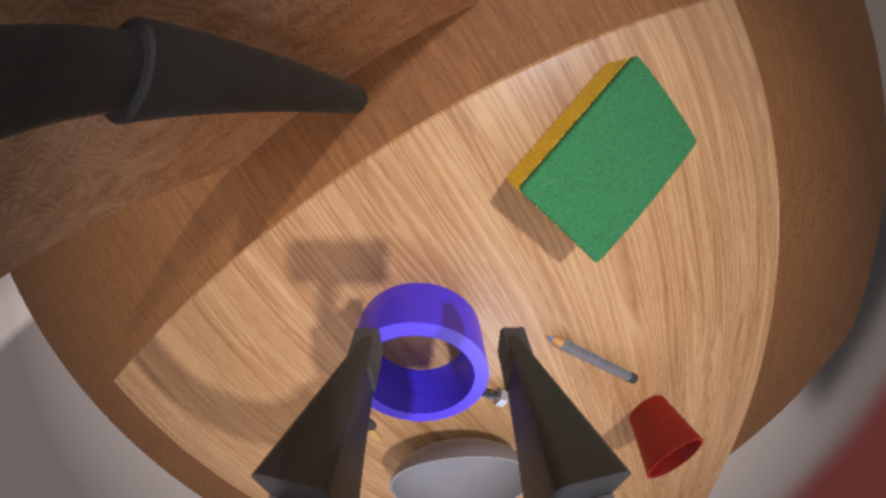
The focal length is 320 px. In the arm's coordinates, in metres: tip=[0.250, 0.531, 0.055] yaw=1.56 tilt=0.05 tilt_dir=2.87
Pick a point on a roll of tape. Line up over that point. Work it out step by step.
Roll of tape: pixel (434, 383)
Going straight down, the gripper lands at: (437, 249)
Error right in the picture ~ -0.004 m
Error up in the picture ~ -0.109 m
Picture right, in the arm's axes = (cos(yaw), sin(yaw)) = (cos(1.56), sin(1.56)) = (0.011, 1.000)
Picture up, in the arm's axes = (-sin(yaw), cos(yaw)) = (-1.000, 0.011)
Move = error right * picture right + error up * picture up = -0.004 * (0.011, 1.000) + (-0.109) * (-1.000, 0.011) = (0.109, -0.005) m
Target = tip + move = (0.250, 0.531) + (0.109, -0.005) = (0.359, 0.526) m
Length of the move = sqrt(0.109**2 + (-0.005)**2) = 0.109 m
Lined up to begin with (within 0.02 m)? 0.109 >= 0.02, so no
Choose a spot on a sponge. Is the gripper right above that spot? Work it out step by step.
Sponge: pixel (605, 157)
Going straight down, the gripper lands at: (437, 249)
Error right in the picture ~ 0.092 m
Error up in the picture ~ 0.070 m
Picture right, in the arm's axes = (cos(yaw), sin(yaw)) = (cos(1.56), sin(1.56)) = (0.011, 1.000)
Picture up, in the arm's axes = (-sin(yaw), cos(yaw)) = (-1.000, 0.011)
Move = error right * picture right + error up * picture up = 0.092 * (0.011, 1.000) + 0.070 * (-1.000, 0.011) = (-0.069, 0.093) m
Target = tip + move = (0.250, 0.531) + (-0.069, 0.093) = (0.181, 0.624) m
Length of the move = sqrt((-0.069)**2 + 0.093**2) = 0.116 m
Lined up (within 0.02 m)? 0.116 >= 0.02, so no
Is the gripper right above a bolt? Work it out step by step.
Bolt: pixel (496, 396)
Going straight down, the gripper lands at: (437, 249)
Error right in the picture ~ 0.050 m
Error up in the picture ~ -0.136 m
Picture right, in the arm's axes = (cos(yaw), sin(yaw)) = (cos(1.56), sin(1.56)) = (0.011, 1.000)
Picture up, in the arm's axes = (-sin(yaw), cos(yaw)) = (-1.000, 0.011)
Move = error right * picture right + error up * picture up = 0.050 * (0.011, 1.000) + (-0.136) * (-1.000, 0.011) = (0.137, 0.049) m
Target = tip + move = (0.250, 0.531) + (0.137, 0.049) = (0.387, 0.580) m
Length of the move = sqrt(0.137**2 + 0.049**2) = 0.145 m
Lined up (within 0.02 m)? 0.145 >= 0.02, so no
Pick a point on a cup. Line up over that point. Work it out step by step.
Cup: pixel (662, 436)
Going straight down, the gripper lands at: (437, 249)
Error right in the picture ~ 0.233 m
Error up in the picture ~ -0.192 m
Picture right, in the arm's axes = (cos(yaw), sin(yaw)) = (cos(1.56), sin(1.56)) = (0.011, 1.000)
Picture up, in the arm's axes = (-sin(yaw), cos(yaw)) = (-1.000, 0.011)
Move = error right * picture right + error up * picture up = 0.233 * (0.011, 1.000) + (-0.192) * (-1.000, 0.011) = (0.195, 0.231) m
Target = tip + move = (0.250, 0.531) + (0.195, 0.231) = (0.445, 0.762) m
Length of the move = sqrt(0.195**2 + 0.231**2) = 0.302 m
Lined up to begin with (within 0.02 m)? 0.302 >= 0.02, so no
